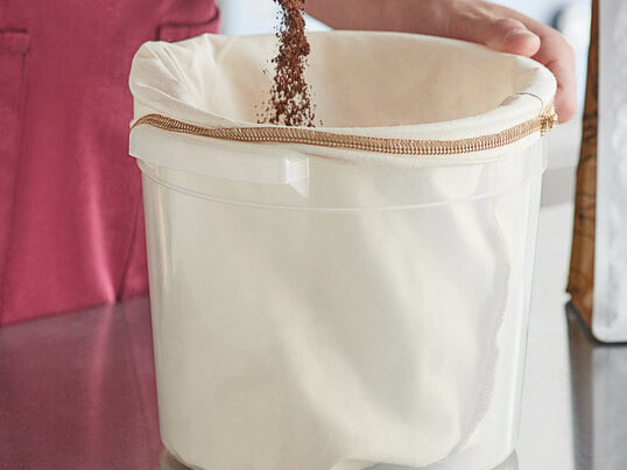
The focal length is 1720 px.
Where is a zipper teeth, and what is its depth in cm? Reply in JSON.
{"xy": [359, 141], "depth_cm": 97.5}
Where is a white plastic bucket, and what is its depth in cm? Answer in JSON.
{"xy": [340, 269], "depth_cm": 100.5}
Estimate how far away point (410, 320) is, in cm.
102.0
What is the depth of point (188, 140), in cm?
101.3
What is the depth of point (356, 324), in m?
1.015
